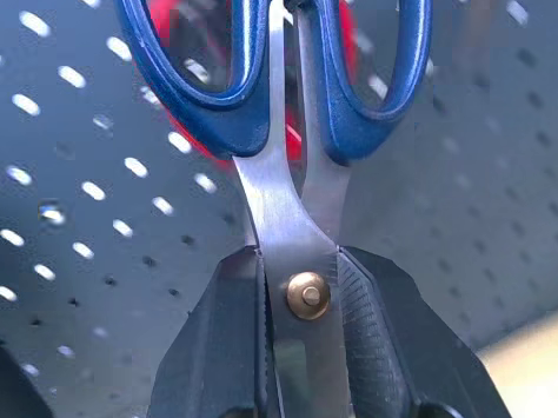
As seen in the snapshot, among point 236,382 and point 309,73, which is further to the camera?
point 309,73

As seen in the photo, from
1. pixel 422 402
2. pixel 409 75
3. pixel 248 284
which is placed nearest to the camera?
pixel 422 402

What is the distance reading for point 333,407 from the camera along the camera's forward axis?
9.3 centimetres

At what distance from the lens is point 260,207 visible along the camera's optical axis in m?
0.092

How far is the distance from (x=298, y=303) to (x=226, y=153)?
33 mm

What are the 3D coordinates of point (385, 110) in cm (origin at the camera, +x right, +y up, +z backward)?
(2.3, 2.2, -10.3)

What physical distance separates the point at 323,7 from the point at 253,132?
31 mm

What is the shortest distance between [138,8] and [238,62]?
0.068ft

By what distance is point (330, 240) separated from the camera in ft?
0.318

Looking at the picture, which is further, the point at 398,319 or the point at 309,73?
the point at 309,73

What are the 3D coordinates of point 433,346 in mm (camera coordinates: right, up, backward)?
(22, -20, -67)

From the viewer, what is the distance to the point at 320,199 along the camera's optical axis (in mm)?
99

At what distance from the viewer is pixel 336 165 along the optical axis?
100mm

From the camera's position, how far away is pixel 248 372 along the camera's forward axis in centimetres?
6.2

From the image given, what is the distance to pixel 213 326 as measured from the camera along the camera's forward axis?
0.069m

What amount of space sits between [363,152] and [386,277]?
29 mm

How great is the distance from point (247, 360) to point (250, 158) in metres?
0.042

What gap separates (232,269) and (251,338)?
0.072 ft

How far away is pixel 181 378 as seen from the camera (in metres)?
0.062

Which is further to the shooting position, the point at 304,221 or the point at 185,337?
the point at 304,221

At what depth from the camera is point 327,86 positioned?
0.095 m

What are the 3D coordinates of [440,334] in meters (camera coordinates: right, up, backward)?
(0.024, -0.019, -0.069)

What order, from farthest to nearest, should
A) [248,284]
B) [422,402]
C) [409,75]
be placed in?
1. [409,75]
2. [248,284]
3. [422,402]
